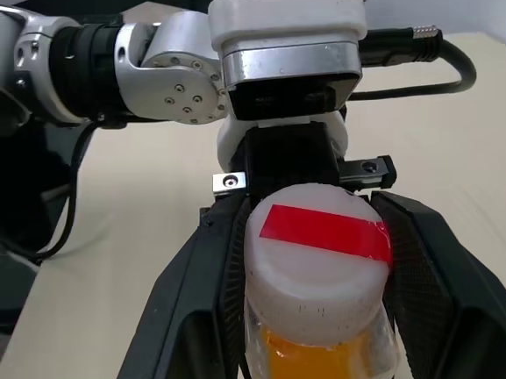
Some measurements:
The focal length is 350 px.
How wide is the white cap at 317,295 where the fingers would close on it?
The white cap at 317,295: about 3.4 cm.
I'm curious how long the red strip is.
around 3.1 cm
